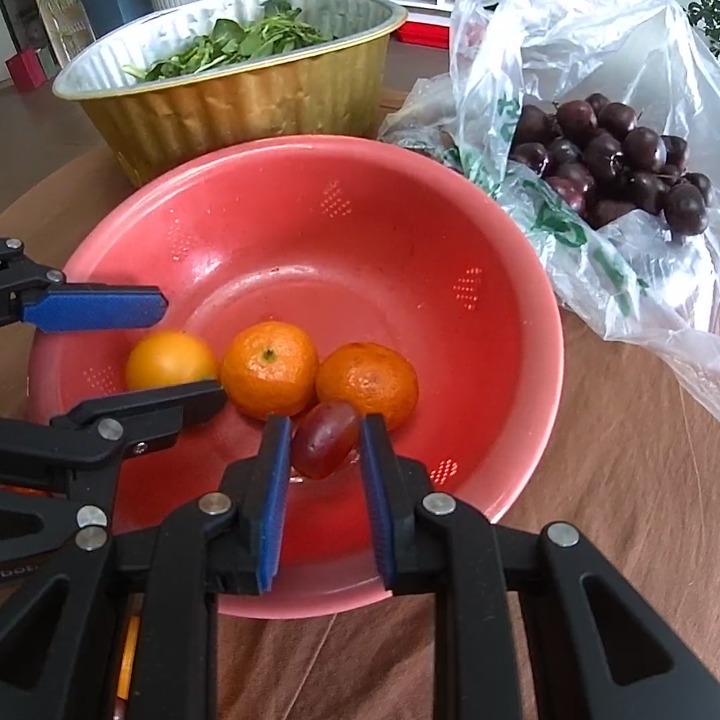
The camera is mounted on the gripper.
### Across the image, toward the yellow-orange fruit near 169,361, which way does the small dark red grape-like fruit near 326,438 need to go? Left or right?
Left.

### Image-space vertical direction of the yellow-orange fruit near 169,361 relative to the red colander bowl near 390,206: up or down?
Down.

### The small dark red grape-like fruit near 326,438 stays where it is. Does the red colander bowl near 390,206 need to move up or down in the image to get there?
Down.

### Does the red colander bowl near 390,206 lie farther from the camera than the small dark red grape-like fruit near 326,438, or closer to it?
Farther.

